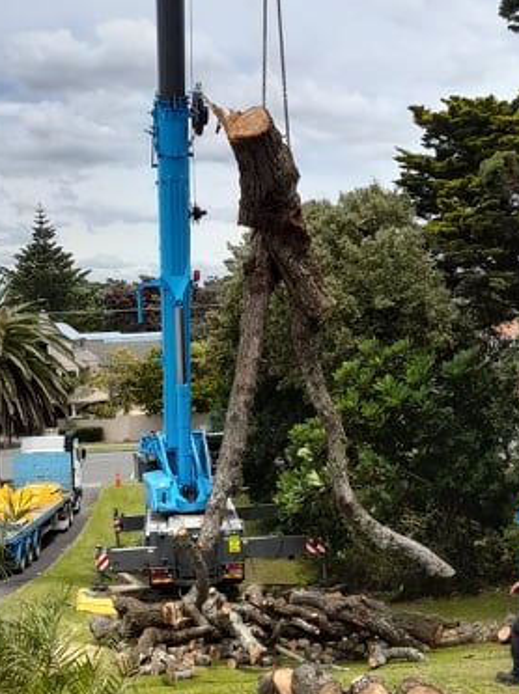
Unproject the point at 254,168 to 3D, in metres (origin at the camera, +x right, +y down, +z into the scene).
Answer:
(-0.04, -1.32, 6.97)

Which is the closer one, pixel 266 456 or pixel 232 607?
pixel 232 607

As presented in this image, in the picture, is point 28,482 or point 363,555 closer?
point 363,555

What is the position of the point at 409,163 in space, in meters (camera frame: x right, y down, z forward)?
(3.88, -4.66, 23.86)

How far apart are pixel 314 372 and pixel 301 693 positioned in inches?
119

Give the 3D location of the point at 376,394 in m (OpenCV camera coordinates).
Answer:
(2.03, 0.85, 15.56)

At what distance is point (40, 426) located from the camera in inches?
923

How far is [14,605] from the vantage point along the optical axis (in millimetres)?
12942

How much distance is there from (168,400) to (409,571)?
16.8 ft

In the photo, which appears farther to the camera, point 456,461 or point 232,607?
point 456,461

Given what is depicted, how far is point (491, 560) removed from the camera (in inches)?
618

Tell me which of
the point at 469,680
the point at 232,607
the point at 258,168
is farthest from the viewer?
the point at 232,607

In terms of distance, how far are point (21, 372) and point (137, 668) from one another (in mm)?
13695

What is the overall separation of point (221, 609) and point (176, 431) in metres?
3.29

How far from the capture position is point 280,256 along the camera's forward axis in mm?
7474

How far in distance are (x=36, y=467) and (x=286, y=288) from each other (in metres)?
18.6

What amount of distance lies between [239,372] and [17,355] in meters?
16.5

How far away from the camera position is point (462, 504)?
619 inches

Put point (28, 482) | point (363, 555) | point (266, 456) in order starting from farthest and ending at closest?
point (28, 482) > point (266, 456) > point (363, 555)

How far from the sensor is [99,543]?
20740mm

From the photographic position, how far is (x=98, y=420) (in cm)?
4674

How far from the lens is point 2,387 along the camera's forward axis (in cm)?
2241

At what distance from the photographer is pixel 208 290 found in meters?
61.2
